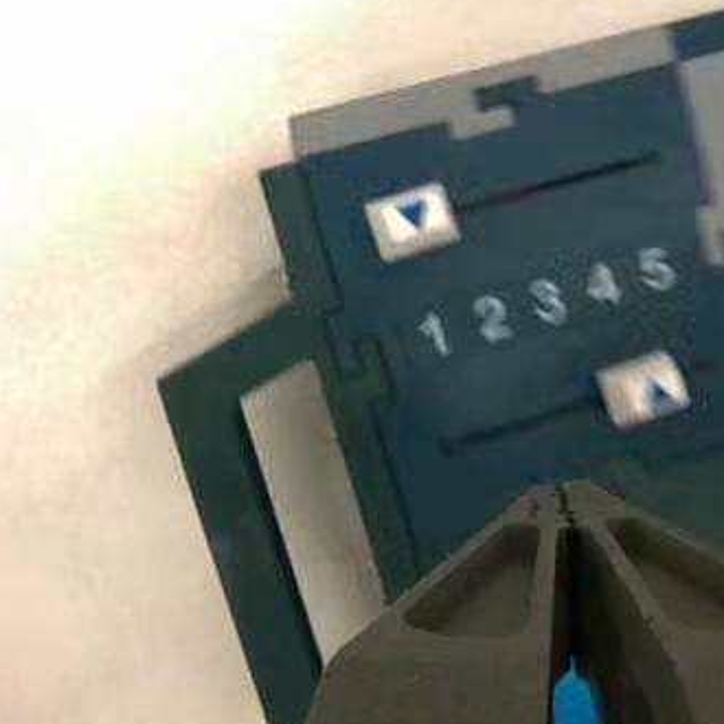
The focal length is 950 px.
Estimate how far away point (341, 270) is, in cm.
23.0
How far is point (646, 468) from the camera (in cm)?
24.8
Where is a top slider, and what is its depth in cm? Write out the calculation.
Location: (411, 224)
Edge pixels: (373, 234), (452, 208)
Apparent size = √((452 - 373)² + (234 - 208)²) = 83 px
True size ≈ 2.0 cm
Distance from the camera = focal length × true size / apparent size = 950 × 2.0 / 83 = 22.9 cm
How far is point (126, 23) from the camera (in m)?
0.300
